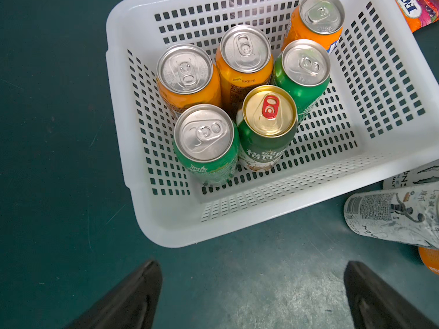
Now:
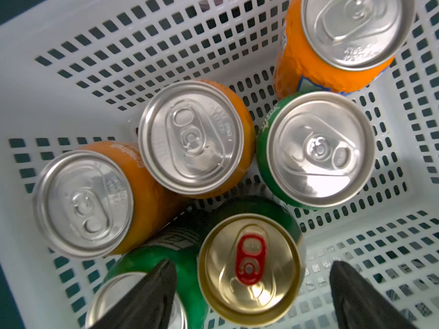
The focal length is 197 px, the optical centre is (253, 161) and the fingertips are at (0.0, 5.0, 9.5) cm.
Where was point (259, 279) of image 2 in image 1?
[274, 117]
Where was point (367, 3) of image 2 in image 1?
[326, 11]
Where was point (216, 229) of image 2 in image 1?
[254, 91]
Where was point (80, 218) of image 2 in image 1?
[182, 73]
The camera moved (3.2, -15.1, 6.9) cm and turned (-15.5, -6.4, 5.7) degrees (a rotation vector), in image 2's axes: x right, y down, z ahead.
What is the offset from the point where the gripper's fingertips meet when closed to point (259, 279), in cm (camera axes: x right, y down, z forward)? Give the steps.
Same point in image 1: (274, 117)
Lens distortion: small
Corrected for the turn = (274, 117) rotated by (15.5, 6.4, -5.7) degrees = (292, 51)
Disparity in y = 51 − 279 = -228 px
Pixels from centre = 51 − 161 = -110 px
Depth = (focal length × move down − pixels from centre × move ahead) ÷ disparity = (197 × (-15.1) − (-110) × 6.9) ÷ (-228) = (-2974.7 − (-759)) ÷ (-228) = -2215.7 ÷ (-228) = 9.7 cm
Right of the camera ≈ 0.3 cm
Down from the camera ≈ 5.5 cm
Offset = (right, down, depth) − fingertips = (0.3, 5.5, 9.7) − (0.0, 5.0, 9.5) = (0.3, 0.5, 0.2) cm
Is that point where the fingertips would close? yes
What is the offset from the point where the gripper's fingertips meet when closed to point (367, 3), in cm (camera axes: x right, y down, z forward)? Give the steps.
Same point in image 1: (326, 11)
Lens distortion: small, but non-square pixels can throw off triangulation
Estimated depth ≈ 9.4 cm
Right of the camera ≈ 5.5 cm
Down from the camera ≈ -7.0 cm
Offset = (right, down, depth) − fingertips = (5.5, -7.0, 9.4) − (0.0, 5.0, 9.5) = (5.5, -12.0, -0.1) cm
Is that point where the fingertips would close? no
